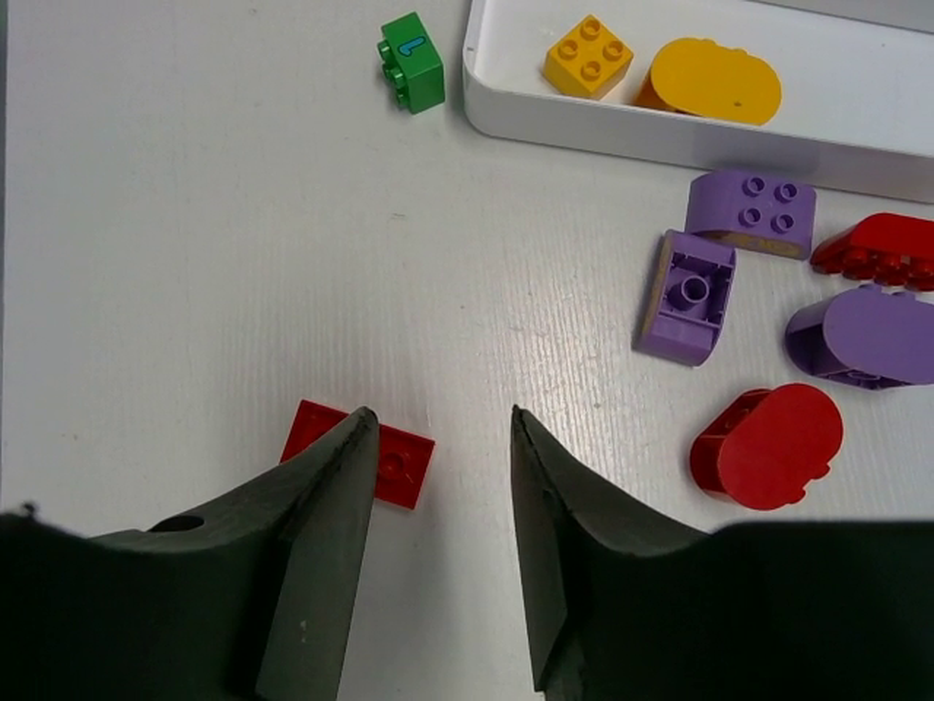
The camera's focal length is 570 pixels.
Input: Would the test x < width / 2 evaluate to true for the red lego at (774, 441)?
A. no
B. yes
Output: A. no
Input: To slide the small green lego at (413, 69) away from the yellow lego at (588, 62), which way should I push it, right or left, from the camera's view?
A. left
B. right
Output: A. left
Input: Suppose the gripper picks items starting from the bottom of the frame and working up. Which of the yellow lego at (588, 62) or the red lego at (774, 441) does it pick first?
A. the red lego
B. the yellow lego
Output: A. the red lego
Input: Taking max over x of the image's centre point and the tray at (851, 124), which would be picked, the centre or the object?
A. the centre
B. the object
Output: B. the object
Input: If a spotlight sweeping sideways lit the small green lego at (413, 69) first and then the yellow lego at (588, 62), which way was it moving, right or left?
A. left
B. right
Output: B. right
